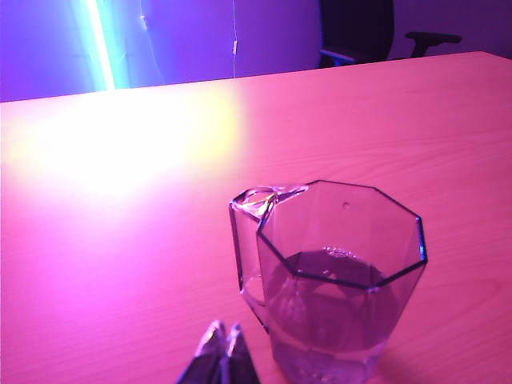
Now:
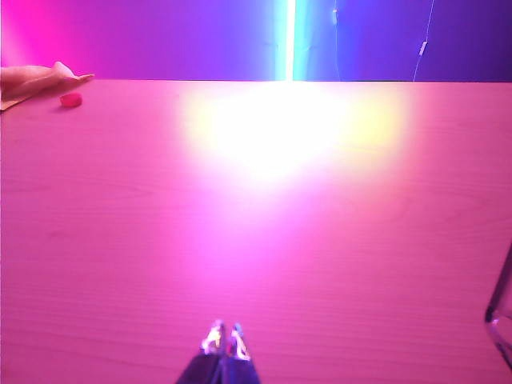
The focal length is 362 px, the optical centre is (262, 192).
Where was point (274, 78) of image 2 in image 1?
[94, 89]
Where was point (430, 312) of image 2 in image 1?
[207, 290]
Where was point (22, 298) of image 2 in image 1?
out of view
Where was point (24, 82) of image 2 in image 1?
out of view
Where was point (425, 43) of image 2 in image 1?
[235, 42]
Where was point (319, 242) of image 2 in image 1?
[104, 255]
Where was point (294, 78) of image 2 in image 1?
[117, 87]
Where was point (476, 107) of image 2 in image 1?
[260, 97]
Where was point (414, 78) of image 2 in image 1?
[235, 75]
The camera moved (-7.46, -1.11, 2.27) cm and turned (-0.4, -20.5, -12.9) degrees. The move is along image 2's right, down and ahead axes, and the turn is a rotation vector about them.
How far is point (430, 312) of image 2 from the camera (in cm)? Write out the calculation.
Same point in image 1: (207, 290)
Lens distortion: small
Corrected for the turn = (207, 290) rotated by (0.4, 20.5, 12.9) degrees = (316, 287)
Parallax in x = 316 - 430 = -114 px
Pixels from centre = 316 - 262 = 54 px
Depth = (focal length · move right - pixels from centre · move ahead) / parallax = (362 · (-7.46) - 54 · 2.27) / (-114) = (-2700.52 - 122.58) / (-114) = -2823.1 / (-114) = 24.8 cm
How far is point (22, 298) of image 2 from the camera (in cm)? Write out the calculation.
Same point in image 1: out of view, so can't triangulate
Depth ≈ 26.8 cm
